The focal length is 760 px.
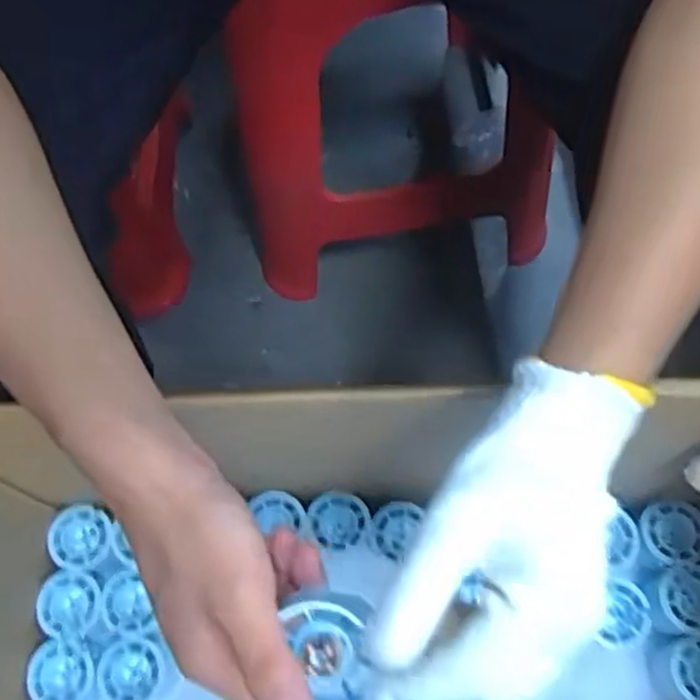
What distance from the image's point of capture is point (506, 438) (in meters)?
0.316

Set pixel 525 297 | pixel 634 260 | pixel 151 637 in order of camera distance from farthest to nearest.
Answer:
pixel 525 297 → pixel 151 637 → pixel 634 260

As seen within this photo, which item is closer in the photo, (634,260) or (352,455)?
(634,260)

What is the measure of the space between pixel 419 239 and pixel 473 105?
249 mm

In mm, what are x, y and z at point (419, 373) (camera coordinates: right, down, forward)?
(82, 31, 883)

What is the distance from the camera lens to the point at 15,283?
1.068ft

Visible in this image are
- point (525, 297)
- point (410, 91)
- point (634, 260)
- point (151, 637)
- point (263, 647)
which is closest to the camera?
point (263, 647)

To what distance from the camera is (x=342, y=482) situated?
65.5 cm

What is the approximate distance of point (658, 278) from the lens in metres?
0.321

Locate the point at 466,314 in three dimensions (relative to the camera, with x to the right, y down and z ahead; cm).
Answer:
(14.6, -4.0, 94.6)

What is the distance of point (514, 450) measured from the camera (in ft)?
1.031

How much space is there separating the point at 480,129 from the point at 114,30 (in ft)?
2.287

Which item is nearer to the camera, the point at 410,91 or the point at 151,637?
the point at 151,637

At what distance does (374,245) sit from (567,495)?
71.3 centimetres

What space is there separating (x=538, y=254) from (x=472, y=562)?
73.1 cm

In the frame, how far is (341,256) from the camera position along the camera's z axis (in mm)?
997

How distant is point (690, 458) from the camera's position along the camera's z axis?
1.642 ft

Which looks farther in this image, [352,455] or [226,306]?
[226,306]

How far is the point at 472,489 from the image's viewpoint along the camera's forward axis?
1.003 ft

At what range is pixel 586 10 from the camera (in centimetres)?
42.0

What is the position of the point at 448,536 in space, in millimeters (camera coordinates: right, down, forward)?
(40, 76, 298)

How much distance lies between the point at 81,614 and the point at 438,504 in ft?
1.477

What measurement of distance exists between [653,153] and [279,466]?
0.416 meters
